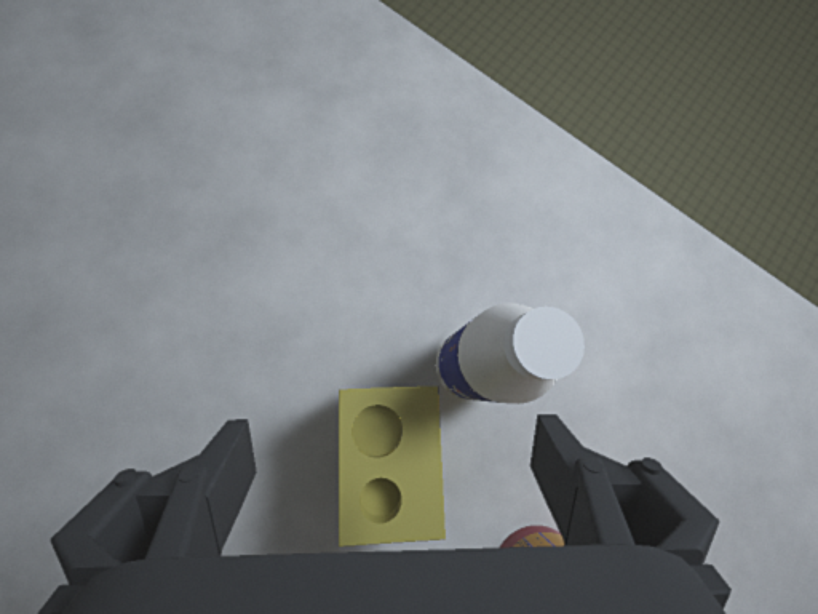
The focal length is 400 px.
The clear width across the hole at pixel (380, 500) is 2.3 centimeters.
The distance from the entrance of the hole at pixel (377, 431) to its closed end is 0.8 centimeters.
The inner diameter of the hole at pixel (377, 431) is 2.8 centimeters.
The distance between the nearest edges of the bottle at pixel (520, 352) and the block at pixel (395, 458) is 1.3 centimeters.
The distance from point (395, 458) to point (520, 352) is 9.9 centimeters.
